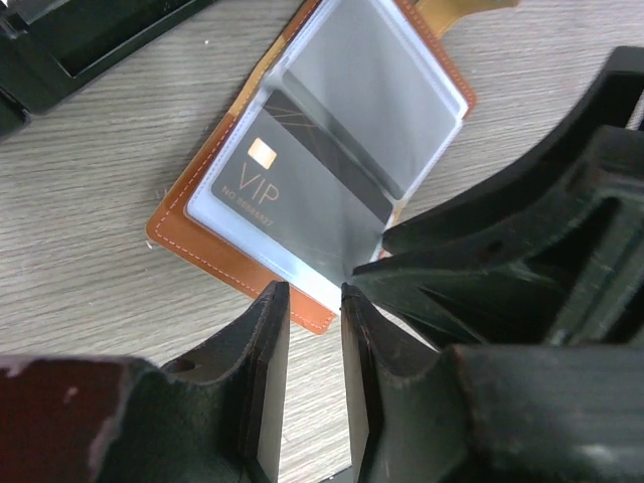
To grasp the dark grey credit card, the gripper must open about 5.1 cm.
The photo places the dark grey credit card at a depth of 16.9 cm.
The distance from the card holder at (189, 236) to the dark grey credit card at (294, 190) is 4.7 cm.
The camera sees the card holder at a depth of 16.2 cm.
